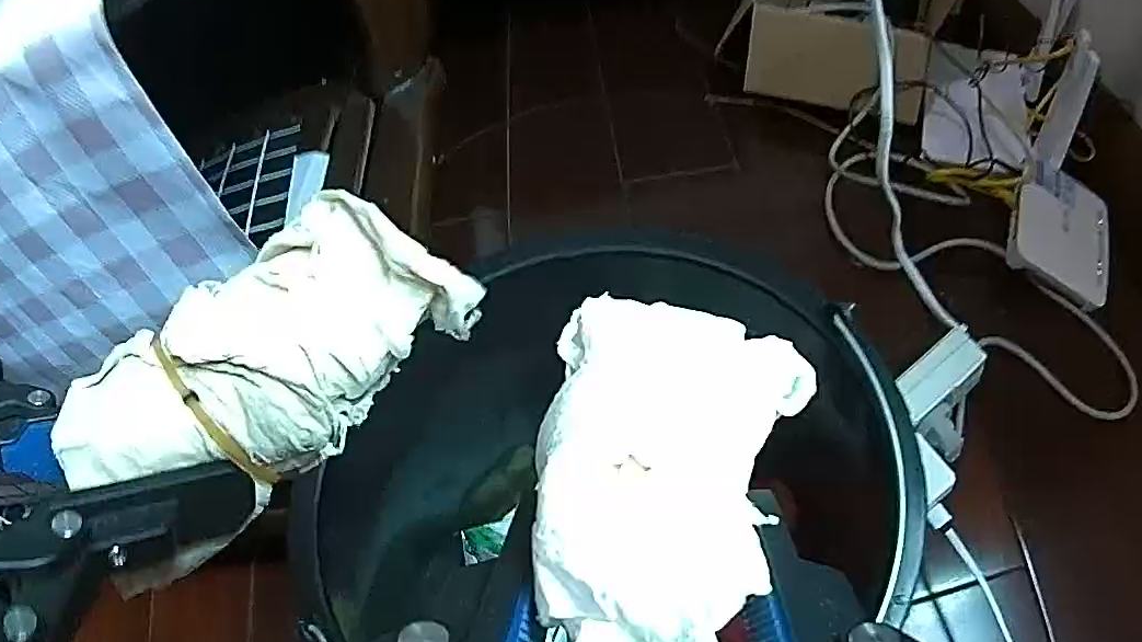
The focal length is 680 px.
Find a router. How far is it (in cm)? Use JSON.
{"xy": [1060, 231], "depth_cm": 52.9}
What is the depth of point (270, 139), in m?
0.639
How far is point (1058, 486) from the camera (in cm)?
44.3
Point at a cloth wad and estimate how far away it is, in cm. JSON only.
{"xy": [283, 352], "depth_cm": 12.6}
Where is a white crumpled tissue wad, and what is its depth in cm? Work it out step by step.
Location: (656, 460)
Edges: (536, 484), (757, 537)
Size in the image = √((757 - 536)² + (537 - 484)²) = 227 px
Real size ≈ 3.3 cm
Distance = focal length × real size / size in the image = 680 × 3.3 / 227 = 9.9 cm
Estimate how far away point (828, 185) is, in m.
0.633
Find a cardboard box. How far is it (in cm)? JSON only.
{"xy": [837, 22], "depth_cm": 61.1}
